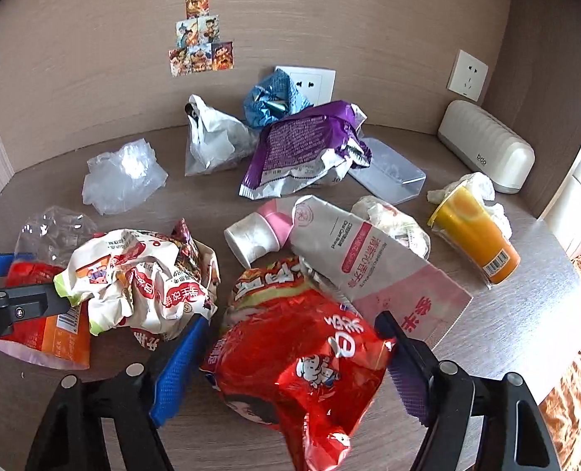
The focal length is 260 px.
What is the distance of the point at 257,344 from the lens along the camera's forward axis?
90 millimetres

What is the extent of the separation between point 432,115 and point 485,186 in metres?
0.203

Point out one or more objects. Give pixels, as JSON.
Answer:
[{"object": "desk", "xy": [522, 278]}]

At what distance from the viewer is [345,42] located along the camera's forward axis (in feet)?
0.902

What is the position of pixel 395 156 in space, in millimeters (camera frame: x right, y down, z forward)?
(112, -87, 251)

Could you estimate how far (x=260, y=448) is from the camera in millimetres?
94

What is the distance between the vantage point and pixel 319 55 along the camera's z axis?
0.941 feet

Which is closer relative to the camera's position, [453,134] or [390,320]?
[390,320]

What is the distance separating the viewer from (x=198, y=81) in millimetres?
285

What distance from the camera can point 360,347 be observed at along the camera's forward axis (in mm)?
86

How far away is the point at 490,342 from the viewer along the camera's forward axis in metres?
0.139

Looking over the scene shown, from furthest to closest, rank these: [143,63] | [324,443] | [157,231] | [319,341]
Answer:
[143,63] → [157,231] → [319,341] → [324,443]

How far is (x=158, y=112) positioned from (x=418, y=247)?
36.1 centimetres

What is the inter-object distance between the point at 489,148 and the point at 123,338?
47.2 cm

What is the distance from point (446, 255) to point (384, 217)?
90 millimetres

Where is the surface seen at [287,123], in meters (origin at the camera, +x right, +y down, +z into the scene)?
(-0.003, -0.100, 0.213)

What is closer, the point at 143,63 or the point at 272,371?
the point at 272,371

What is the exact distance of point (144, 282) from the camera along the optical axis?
0.099 m
